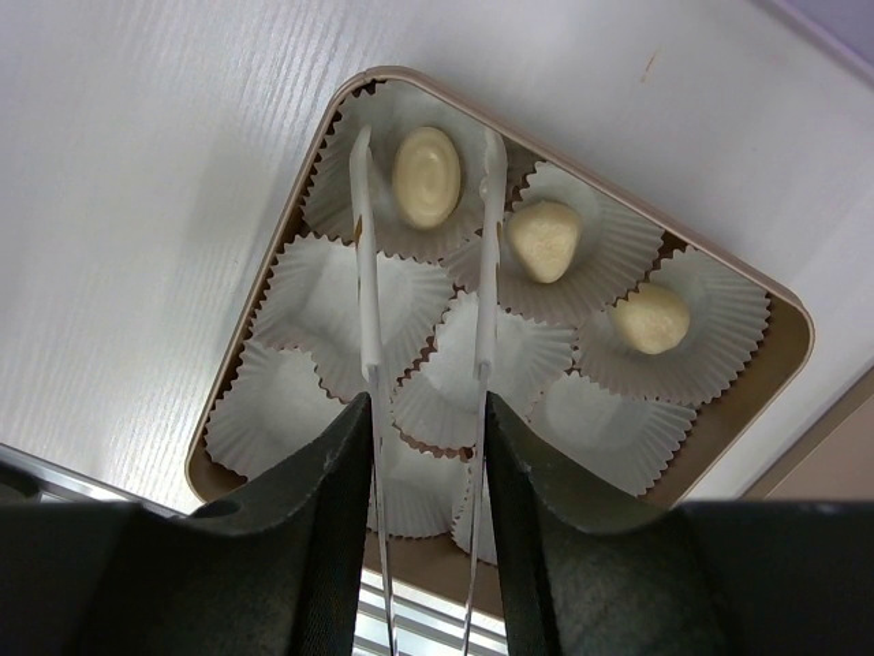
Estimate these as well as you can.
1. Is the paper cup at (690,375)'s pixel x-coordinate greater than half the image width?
yes
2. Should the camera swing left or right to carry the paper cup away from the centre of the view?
left
